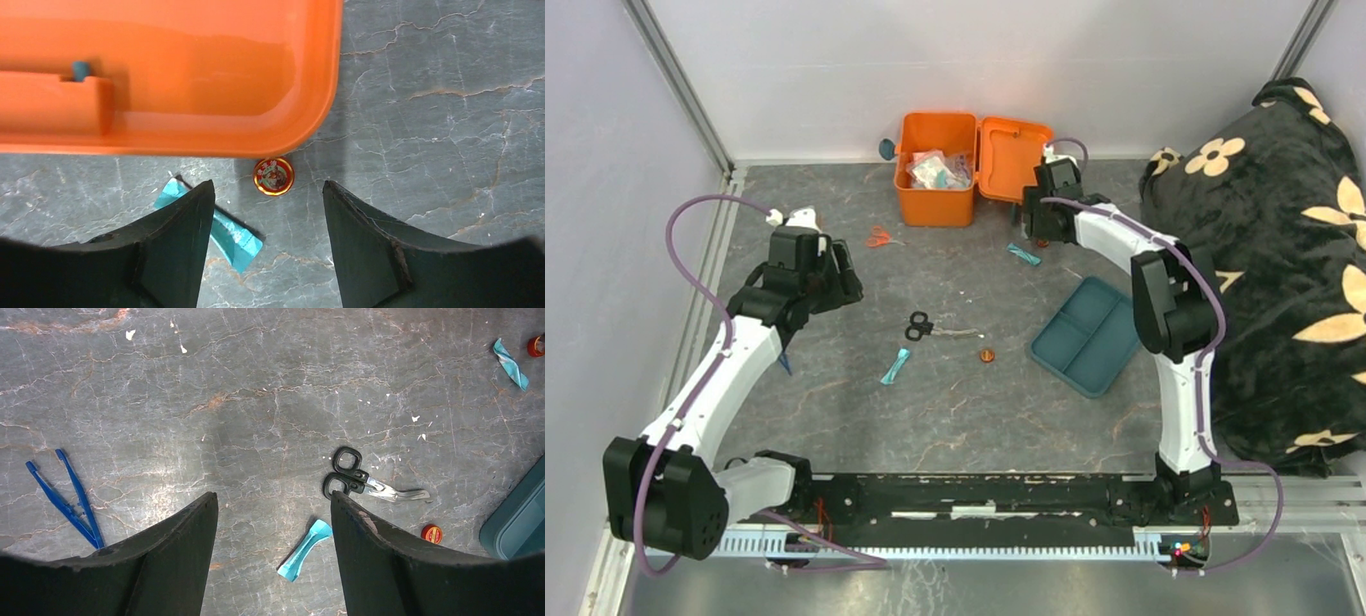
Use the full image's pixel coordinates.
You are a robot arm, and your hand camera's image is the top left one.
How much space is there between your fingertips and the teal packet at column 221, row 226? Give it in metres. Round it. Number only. 0.05
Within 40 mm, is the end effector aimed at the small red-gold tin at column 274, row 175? Yes
